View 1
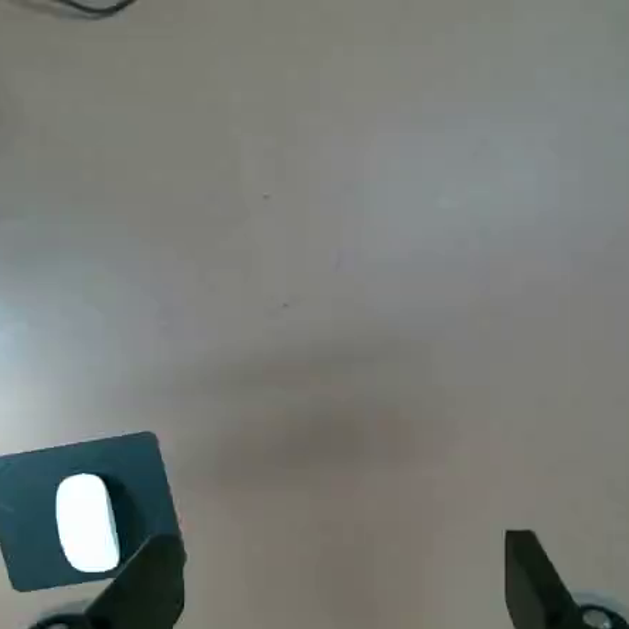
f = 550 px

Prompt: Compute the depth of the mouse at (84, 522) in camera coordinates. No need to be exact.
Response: 59cm.

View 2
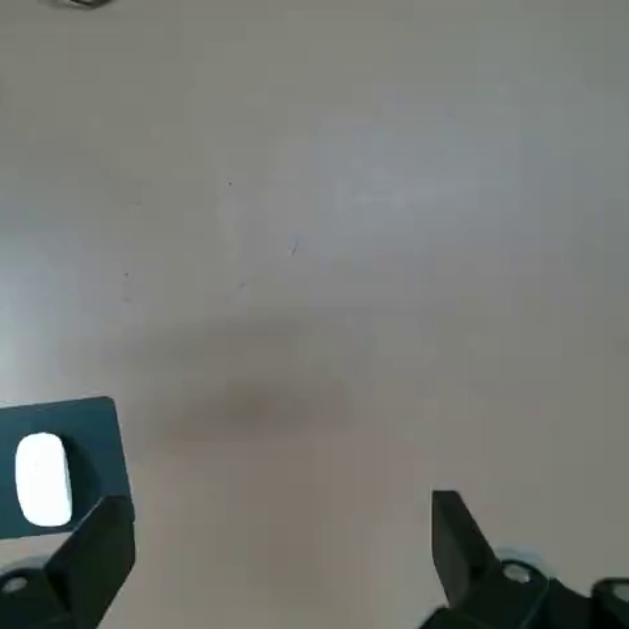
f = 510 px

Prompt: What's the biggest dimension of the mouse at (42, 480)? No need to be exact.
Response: 11cm.

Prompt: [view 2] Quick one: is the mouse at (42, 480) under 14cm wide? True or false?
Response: True.

